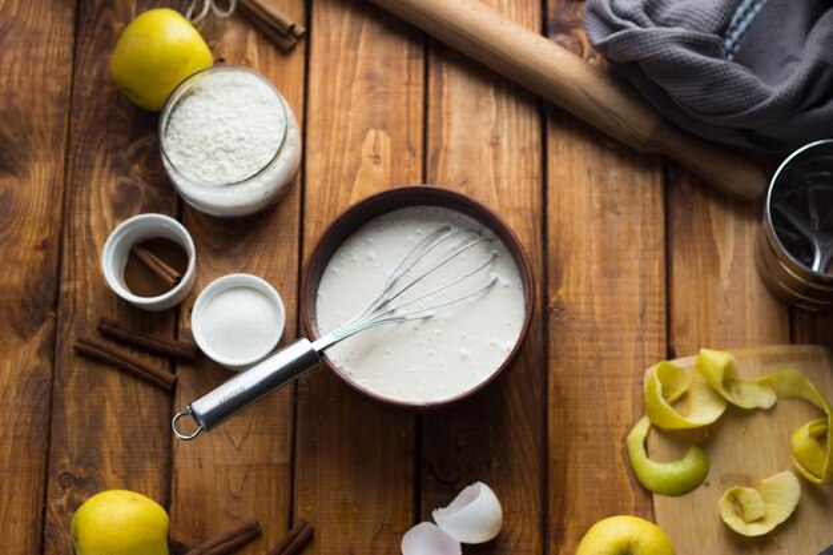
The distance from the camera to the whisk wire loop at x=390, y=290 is 1.19 m.
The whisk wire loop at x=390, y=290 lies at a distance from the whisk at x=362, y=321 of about 0.03 m.
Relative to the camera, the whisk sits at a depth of 1.18 m.
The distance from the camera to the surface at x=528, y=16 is 1.27 m.
